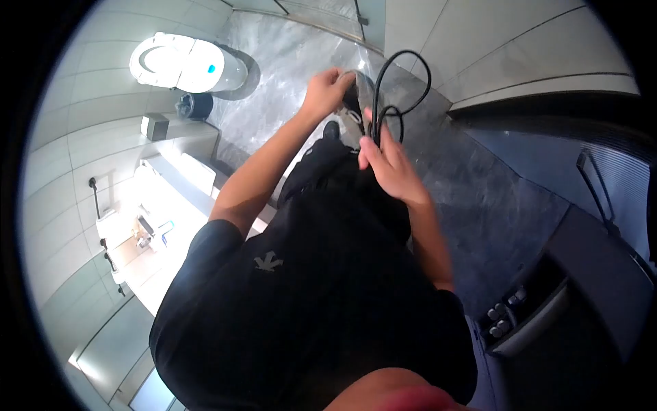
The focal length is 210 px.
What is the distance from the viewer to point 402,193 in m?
0.296

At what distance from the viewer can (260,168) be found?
1.036 ft

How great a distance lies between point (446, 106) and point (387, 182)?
1.233 m

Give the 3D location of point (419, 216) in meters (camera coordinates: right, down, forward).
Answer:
(0.121, 0.005, 0.321)

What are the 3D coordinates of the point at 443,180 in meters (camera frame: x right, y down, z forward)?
(0.704, -0.229, 1.350)

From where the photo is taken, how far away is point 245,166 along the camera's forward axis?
314mm

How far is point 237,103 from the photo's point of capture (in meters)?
1.388

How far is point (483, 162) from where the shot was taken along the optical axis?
1.228 metres

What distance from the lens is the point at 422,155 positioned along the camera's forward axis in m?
1.295

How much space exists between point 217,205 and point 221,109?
165.5 centimetres

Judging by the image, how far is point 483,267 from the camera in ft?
5.092

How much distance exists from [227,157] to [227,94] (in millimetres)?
563

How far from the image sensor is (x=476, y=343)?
4.647 ft

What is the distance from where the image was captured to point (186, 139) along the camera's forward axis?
55.35 inches

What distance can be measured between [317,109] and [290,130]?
2.18 inches

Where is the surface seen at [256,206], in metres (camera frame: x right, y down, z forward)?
(-0.153, -0.012, 0.345)

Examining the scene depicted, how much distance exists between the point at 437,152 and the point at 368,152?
3.984 feet
